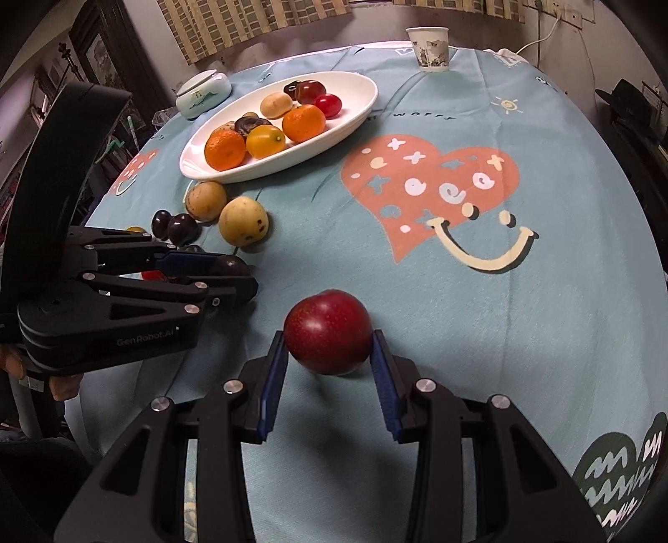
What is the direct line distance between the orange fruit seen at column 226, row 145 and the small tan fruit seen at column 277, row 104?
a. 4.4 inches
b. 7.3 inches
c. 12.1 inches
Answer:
a. 4.4 inches
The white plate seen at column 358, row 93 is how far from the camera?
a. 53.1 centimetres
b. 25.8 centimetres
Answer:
b. 25.8 centimetres
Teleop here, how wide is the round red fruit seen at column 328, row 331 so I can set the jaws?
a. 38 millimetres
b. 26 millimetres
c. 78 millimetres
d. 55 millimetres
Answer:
a. 38 millimetres
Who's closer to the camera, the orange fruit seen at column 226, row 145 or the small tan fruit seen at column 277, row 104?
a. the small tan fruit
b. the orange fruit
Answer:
b. the orange fruit
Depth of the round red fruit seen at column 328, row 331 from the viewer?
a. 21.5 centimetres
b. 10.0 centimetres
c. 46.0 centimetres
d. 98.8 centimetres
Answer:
b. 10.0 centimetres
